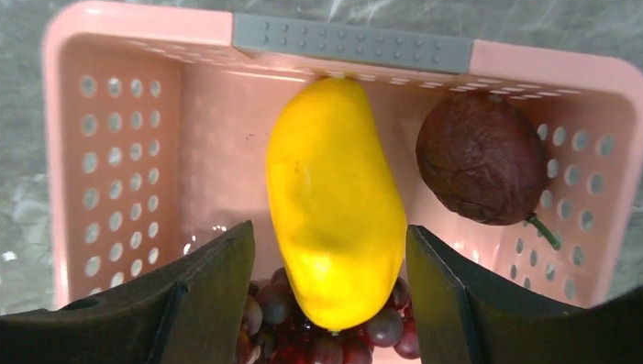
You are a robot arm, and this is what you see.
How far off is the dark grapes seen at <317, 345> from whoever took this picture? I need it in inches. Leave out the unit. 7.9
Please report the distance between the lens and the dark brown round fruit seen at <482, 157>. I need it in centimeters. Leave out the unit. 16.2
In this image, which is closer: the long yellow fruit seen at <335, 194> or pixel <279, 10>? long yellow fruit seen at <335, 194>
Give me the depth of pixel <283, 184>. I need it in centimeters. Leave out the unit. 16.3
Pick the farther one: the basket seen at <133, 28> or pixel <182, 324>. basket seen at <133, 28>
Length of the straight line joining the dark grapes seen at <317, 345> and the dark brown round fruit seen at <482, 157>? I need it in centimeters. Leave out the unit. 12.2
